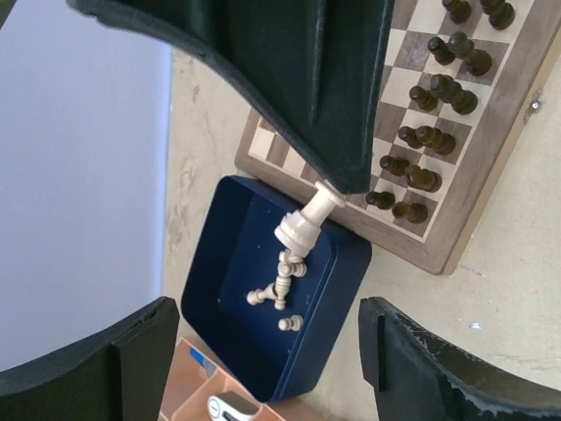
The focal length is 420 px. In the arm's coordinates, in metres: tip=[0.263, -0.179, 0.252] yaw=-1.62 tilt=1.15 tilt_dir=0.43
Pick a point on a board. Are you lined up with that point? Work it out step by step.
Board: pixel (428, 244)
Spot straight below the gripper: (508, 297)
Gap right in the image ≈ -0.049 m
Gap up in the image ≈ 0.042 m
Image right, in the arm's axes = (cos(yaw), sin(yaw)) = (cos(-1.62), sin(-1.62)) = (-0.049, -0.999)
Image up, in the arm's axes = (-sin(yaw), cos(yaw)) = (0.999, -0.049)
Move = gap right · image right + gap up · image up = -0.049 · (-0.049, -0.999) + 0.042 · (0.999, -0.049) = (0.044, 0.047) m
Goal = tip + move = (0.263, -0.179) + (0.044, 0.047) = (0.307, -0.132) m
Distance to move = √(0.044² + 0.047²) = 0.064 m
Lined up (within 0.02 m)? 0.064 ≥ 0.02, so no
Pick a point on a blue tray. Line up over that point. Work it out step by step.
Blue tray: pixel (244, 264)
Spot straight below the gripper: (508, 297)
Gap right in the image ≈ -0.300 m
Gap up in the image ≈ 0.034 m
Image right, in the arm's axes = (cos(yaw), sin(yaw)) = (cos(-1.62), sin(-1.62)) = (-0.049, -0.999)
Image up, in the arm's axes = (-sin(yaw), cos(yaw)) = (0.999, -0.049)
Move = gap right · image right + gap up · image up = -0.300 · (-0.049, -0.999) + 0.034 · (0.999, -0.049) = (0.049, 0.298) m
Goal = tip + move = (0.263, -0.179) + (0.049, 0.298) = (0.312, 0.119) m
Distance to move = √(0.049² + 0.298²) = 0.302 m
Lined up before moving (within 0.02 m)? 0.302 ≥ 0.02, so no
